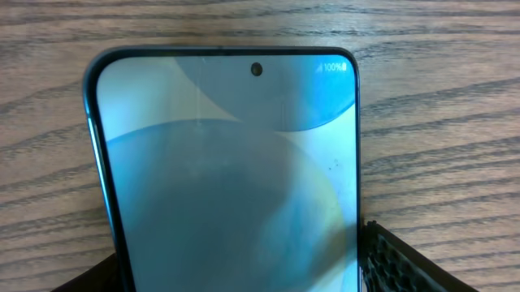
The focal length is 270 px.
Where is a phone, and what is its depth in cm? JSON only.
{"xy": [224, 122], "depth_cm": 7.1}
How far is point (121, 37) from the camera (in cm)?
8.9
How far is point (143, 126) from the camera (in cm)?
6.8
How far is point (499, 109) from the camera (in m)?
0.092
